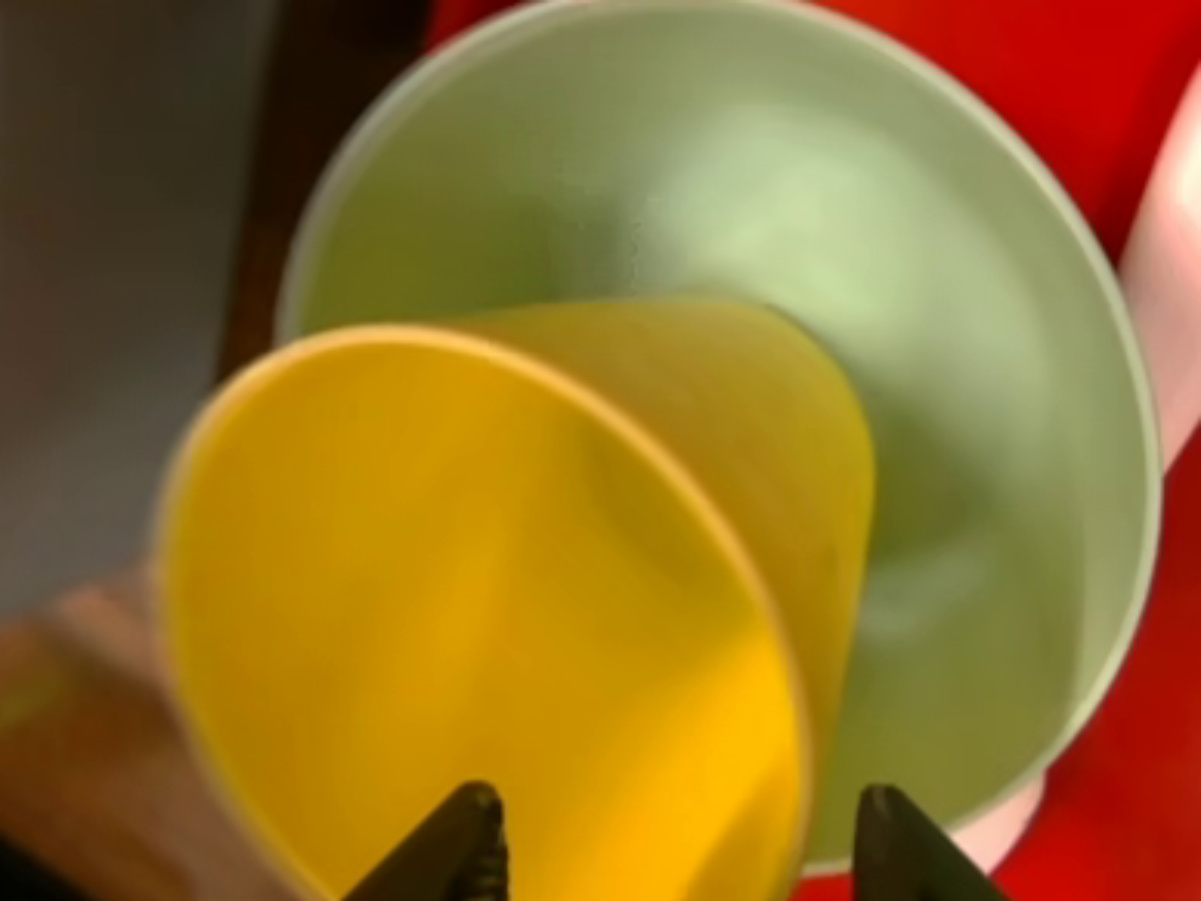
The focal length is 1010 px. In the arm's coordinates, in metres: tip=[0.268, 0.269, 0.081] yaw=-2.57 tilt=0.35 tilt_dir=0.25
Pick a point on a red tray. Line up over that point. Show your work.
Red tray: at (1177, 868)
Going straight down, the gripper lands at: (846, 512)
Gap right in the image ≈ 0.062 m
Gap up in the image ≈ -0.058 m
Image right, in the arm's axes = (cos(yaw), sin(yaw)) = (cos(-2.57), sin(-2.57)) = (-0.841, -0.541)
Image up, in the arm's axes = (-sin(yaw), cos(yaw)) = (0.541, -0.841)
Move = gap right × image right + gap up × image up = 0.062 × (-0.841, -0.541) + (-0.058) × (0.541, -0.841) = (-0.084, 0.015) m
New position = tip + move = (0.268, 0.269) + (-0.084, 0.015) = (0.184, 0.284) m
Distance to move = √((-0.084)² + 0.015²) = 0.085 m
Already lined up (within 0.02 m)? 0.085 ≥ 0.02, so no
